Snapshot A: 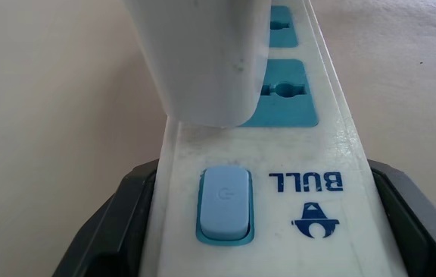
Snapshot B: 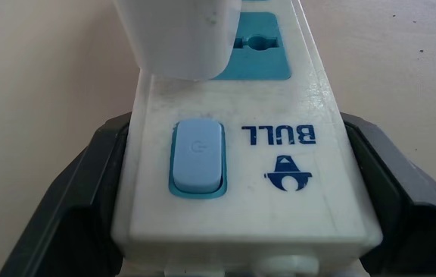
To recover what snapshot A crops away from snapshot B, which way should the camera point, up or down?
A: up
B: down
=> B
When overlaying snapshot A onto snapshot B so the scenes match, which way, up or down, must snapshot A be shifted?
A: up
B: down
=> A
